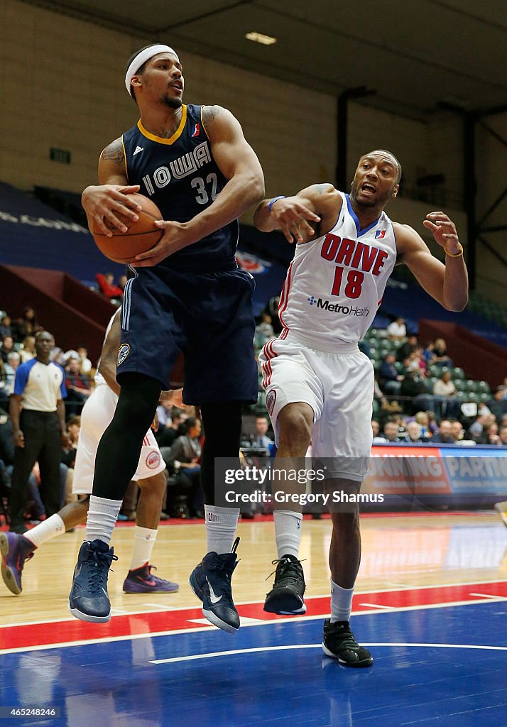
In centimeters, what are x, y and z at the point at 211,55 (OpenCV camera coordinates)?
(-102, -757, 2333)

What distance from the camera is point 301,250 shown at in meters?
4.62

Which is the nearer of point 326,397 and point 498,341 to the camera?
point 326,397

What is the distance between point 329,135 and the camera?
86.0ft

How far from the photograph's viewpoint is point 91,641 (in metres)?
4.74

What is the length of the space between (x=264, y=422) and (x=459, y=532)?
121 inches

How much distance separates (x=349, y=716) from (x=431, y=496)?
36.9ft

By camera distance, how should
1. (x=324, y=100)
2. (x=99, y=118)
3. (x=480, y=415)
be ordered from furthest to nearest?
1. (x=324, y=100)
2. (x=99, y=118)
3. (x=480, y=415)

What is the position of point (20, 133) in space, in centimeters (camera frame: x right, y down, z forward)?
(-507, -499, 2064)

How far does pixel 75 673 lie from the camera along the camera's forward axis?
4.01m

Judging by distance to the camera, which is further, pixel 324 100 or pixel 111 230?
pixel 324 100

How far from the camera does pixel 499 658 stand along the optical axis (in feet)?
14.6

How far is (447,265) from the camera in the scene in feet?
14.8

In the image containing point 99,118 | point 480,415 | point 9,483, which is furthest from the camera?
point 99,118

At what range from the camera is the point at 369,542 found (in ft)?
34.3

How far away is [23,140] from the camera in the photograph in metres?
20.7

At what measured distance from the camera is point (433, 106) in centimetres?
2755

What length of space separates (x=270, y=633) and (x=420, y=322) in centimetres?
2032

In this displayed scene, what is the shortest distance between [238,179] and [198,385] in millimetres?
858

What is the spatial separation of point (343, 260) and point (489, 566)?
4934 millimetres

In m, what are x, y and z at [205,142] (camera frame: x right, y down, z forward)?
(-0.20, -0.91, 3.90)

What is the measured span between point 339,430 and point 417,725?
144 centimetres

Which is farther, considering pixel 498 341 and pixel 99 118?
pixel 498 341
